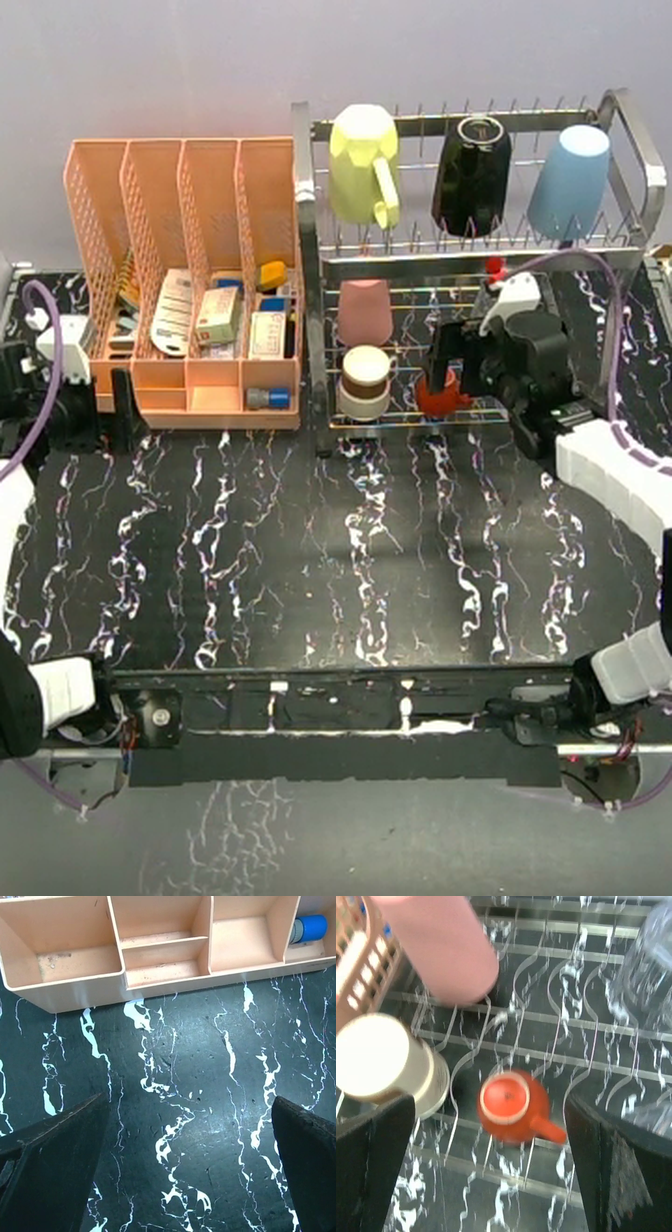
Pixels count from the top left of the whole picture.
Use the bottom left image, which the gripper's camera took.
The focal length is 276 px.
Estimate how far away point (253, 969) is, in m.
0.271
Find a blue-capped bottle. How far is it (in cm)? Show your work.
Position in the image: (308, 927)
Opposite edges: (307, 916), (309, 942)
Size in the image = sqrt((309 - 307)**2 + (942 - 916)**2) = 26 px
Actual size ~ 2.7 cm
Depth = focal length * actual size / size in the image = 276 * 2.7 / 26 = 28.7 cm
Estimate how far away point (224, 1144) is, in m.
0.309
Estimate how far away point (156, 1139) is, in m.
0.295
